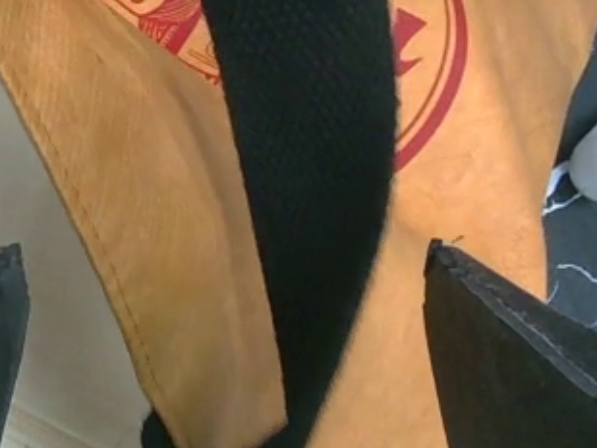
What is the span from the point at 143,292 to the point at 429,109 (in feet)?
0.700

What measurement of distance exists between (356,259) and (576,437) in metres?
0.049

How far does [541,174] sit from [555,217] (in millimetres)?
62

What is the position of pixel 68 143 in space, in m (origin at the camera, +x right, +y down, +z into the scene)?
(-0.038, -0.013, 0.134)

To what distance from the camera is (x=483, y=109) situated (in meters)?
0.345

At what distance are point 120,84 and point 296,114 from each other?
1.59 inches

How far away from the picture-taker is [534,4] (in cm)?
36.5

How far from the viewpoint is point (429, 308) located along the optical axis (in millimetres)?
150

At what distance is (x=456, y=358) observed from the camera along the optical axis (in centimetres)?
13.3

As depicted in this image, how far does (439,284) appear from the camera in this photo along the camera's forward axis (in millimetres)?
144

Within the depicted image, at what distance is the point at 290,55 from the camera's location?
11.4 centimetres

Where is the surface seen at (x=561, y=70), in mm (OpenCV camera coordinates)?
(115, -68, 374)

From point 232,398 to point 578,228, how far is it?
305mm

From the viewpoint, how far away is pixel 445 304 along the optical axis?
140 mm

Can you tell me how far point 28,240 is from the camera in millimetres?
306

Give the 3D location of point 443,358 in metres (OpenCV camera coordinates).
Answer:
(0.023, 0.021, 0.140)

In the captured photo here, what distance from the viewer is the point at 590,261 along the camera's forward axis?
1.373ft
